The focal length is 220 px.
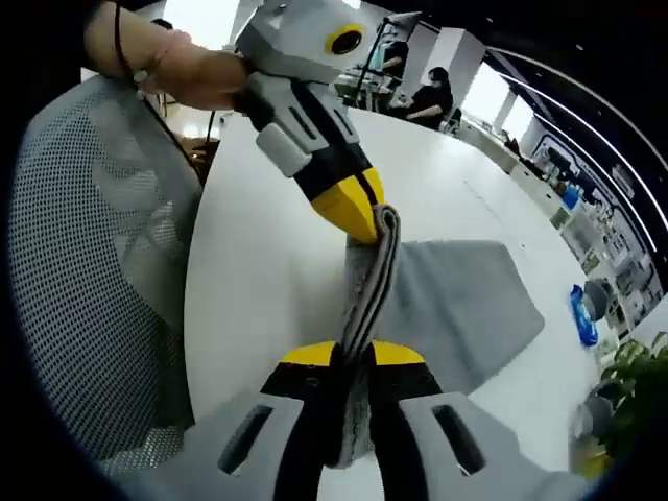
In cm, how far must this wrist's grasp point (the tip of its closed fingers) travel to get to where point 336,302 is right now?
6.3

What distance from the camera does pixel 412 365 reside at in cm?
7.8

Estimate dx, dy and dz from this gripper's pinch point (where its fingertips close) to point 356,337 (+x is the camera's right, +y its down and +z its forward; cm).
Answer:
(-0.6, -0.5, -1.7)

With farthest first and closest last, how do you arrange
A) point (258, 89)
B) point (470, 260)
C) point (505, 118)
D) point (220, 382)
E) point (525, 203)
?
point (505, 118), point (525, 203), point (470, 260), point (220, 382), point (258, 89)

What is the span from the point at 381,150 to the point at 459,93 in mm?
4439

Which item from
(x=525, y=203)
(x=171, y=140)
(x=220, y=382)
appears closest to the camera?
(x=220, y=382)

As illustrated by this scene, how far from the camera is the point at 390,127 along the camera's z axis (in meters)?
0.638

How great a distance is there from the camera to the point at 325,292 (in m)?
0.190

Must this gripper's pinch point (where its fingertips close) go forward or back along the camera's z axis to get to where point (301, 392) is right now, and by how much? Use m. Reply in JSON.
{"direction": "back", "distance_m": 0.066}

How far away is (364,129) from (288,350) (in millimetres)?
555

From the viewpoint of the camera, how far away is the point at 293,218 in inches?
9.54

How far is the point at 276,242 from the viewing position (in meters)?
0.213

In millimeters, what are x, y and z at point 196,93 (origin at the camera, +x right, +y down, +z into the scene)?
(-114, -115, 109)

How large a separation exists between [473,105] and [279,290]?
18.431ft

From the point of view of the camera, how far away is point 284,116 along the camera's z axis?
0.333 ft

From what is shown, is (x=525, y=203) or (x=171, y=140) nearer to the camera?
(x=171, y=140)

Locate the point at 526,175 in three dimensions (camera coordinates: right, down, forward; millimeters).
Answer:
(2155, -811, 1897)

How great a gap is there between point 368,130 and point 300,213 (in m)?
0.414

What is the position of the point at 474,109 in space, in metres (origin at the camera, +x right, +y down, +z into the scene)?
(2.962, -3.117, 3.779)

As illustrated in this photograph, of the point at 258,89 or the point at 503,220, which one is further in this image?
the point at 503,220

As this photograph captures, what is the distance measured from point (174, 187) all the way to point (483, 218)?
0.514 m

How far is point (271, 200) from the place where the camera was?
0.827ft

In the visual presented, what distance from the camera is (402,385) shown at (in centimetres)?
6.5

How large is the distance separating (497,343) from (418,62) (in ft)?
16.073

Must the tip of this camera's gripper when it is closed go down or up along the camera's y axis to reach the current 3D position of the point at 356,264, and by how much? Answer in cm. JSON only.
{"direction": "up", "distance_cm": 4.1}

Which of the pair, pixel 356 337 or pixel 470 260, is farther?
pixel 470 260

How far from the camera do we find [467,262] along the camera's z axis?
27.5 cm
